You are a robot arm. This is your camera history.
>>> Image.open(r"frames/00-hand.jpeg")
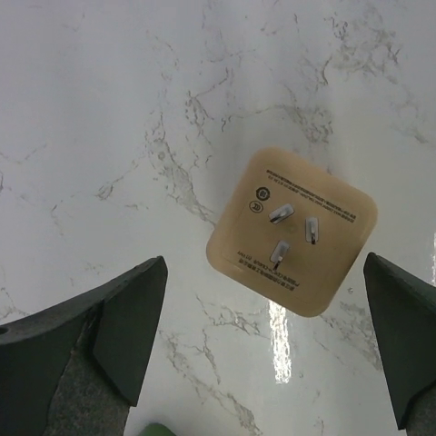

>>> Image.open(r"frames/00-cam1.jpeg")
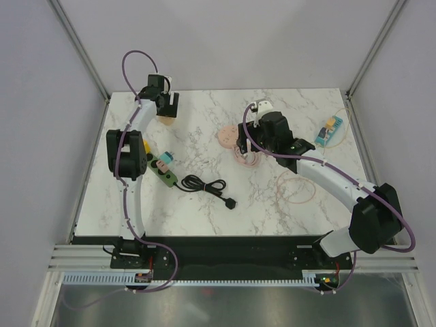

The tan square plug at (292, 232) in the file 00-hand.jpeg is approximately 56 mm in width.
